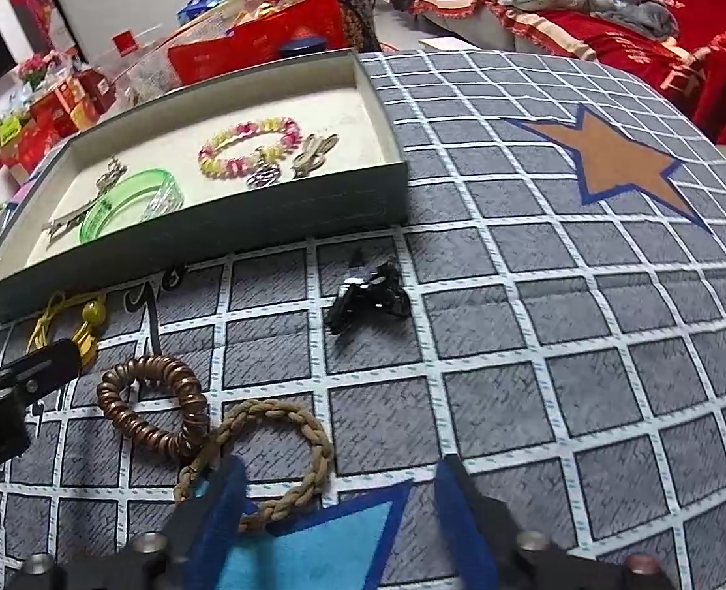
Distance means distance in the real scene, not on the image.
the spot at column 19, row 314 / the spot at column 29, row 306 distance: 16 mm
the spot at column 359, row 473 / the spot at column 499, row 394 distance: 59 mm
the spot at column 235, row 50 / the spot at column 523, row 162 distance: 593 mm
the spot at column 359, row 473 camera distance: 126 mm
